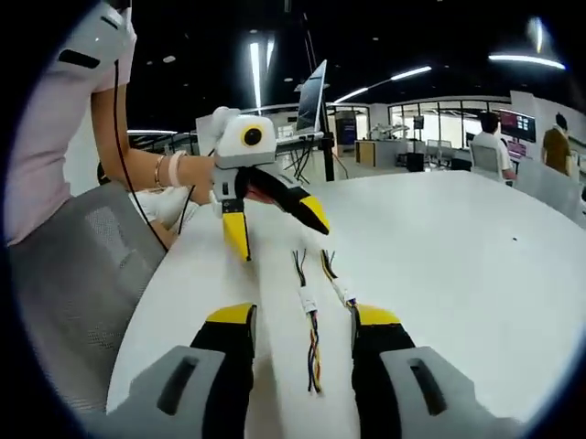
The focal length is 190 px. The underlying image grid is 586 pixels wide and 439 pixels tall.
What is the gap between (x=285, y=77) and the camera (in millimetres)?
3652

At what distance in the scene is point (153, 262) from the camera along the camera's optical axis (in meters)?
0.25

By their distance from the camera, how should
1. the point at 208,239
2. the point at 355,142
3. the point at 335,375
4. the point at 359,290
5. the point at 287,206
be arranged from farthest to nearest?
the point at 355,142 > the point at 208,239 > the point at 287,206 > the point at 359,290 > the point at 335,375

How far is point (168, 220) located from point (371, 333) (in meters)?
0.75

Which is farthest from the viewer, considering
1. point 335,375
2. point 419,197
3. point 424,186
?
point 424,186

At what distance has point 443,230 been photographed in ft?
0.84

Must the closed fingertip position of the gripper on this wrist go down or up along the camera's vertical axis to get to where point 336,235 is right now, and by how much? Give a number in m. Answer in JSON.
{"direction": "up", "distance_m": 0.039}

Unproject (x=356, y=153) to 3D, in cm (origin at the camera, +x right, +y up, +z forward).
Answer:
(161.3, 199.6, 497.9)

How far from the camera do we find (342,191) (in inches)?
19.61

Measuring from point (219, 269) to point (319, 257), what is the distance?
0.437ft

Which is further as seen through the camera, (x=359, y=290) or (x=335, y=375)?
(x=359, y=290)

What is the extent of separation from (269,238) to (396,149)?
16.971ft

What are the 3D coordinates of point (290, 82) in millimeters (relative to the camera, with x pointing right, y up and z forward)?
(-205, 3645, 3997)

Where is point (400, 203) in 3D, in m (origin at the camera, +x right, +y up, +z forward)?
(0.222, 0.046, 0.380)

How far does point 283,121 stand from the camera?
526.5cm

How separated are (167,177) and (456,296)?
413 millimetres

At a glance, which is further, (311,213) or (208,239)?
(208,239)

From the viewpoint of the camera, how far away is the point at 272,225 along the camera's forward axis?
350mm

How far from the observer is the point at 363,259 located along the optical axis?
22.7 cm

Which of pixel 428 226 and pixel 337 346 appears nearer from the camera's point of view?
pixel 337 346

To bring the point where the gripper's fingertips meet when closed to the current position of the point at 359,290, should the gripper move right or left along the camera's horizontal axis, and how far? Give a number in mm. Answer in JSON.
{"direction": "right", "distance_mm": 50}

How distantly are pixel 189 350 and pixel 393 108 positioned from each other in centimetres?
719.6

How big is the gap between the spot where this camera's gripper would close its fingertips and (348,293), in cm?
6.1

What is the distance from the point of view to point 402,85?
371.7 cm

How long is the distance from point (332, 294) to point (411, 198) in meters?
0.34

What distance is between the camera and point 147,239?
26.4 cm

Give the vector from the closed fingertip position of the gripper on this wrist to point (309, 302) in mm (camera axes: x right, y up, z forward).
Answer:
(-1, -19, 47)
